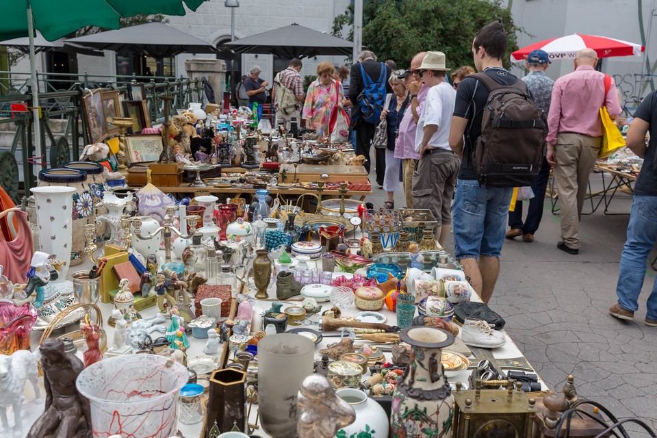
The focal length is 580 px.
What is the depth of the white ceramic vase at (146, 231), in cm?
291.2
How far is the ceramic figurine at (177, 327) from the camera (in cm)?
211.3
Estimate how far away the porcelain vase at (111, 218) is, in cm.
305.7
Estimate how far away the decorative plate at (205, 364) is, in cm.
200.6
